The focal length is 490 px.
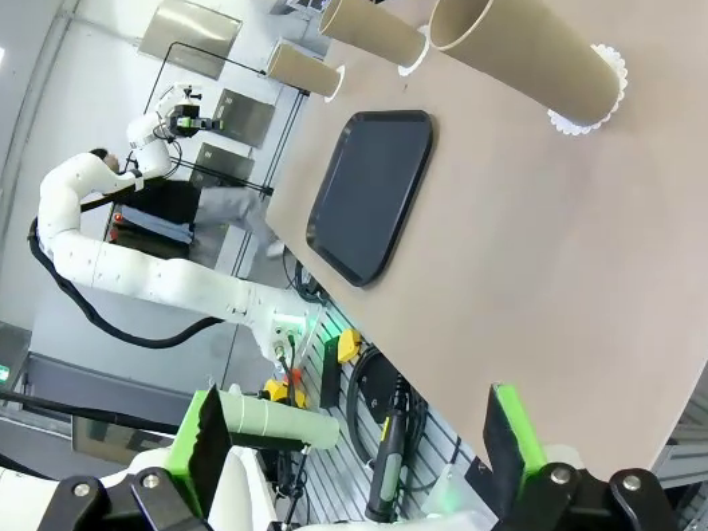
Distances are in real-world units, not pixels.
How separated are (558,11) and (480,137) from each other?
0.17m

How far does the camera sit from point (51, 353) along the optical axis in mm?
4006

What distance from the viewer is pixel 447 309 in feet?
1.67

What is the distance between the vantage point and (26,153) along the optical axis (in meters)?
3.49

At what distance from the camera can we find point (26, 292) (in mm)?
3888

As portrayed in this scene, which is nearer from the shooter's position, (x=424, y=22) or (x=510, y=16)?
(x=510, y=16)

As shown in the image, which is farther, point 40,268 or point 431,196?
point 40,268

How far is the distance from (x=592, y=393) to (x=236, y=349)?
4350 mm

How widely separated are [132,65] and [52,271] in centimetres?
332.4

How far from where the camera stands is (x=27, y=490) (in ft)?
1.13

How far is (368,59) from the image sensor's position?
3.054ft

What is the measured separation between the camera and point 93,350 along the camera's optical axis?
162.61 inches

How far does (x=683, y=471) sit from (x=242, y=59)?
4255 mm

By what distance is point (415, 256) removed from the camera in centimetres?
59.1

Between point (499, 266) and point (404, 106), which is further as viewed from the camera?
point (404, 106)

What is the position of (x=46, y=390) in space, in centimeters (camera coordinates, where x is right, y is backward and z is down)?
(-316.8, -420.2, 129.7)

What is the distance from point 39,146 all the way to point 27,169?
0.23 meters

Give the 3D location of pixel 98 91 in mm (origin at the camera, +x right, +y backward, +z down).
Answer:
(-2177, -3573, -1481)

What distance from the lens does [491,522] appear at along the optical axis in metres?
0.51

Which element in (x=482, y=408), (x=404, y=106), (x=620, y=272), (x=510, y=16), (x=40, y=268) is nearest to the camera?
(x=510, y=16)

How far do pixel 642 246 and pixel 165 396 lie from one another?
5.03m

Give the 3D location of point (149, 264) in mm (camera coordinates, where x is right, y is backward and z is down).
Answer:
(-468, -1048, -1)

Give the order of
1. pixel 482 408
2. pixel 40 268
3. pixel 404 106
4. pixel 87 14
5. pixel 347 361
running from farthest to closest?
pixel 40 268, pixel 87 14, pixel 347 361, pixel 404 106, pixel 482 408
